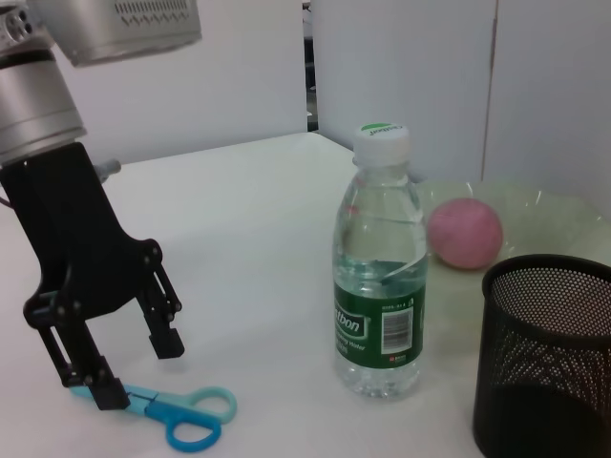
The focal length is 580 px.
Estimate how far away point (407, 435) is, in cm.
36.0
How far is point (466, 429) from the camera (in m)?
0.36
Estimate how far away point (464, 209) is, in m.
0.51
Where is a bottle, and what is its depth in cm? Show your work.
Pixel: (380, 234)
Opposite edges: (333, 260), (427, 260)
Size in the image = 427 - 333 = 94 px
True size ~ 5.7 cm
Distance from the camera = focal length * true size / size in the image = 580 * 5.7 / 94 = 35.2 cm
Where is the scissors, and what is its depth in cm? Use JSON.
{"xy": [170, 409], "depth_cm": 38.0}
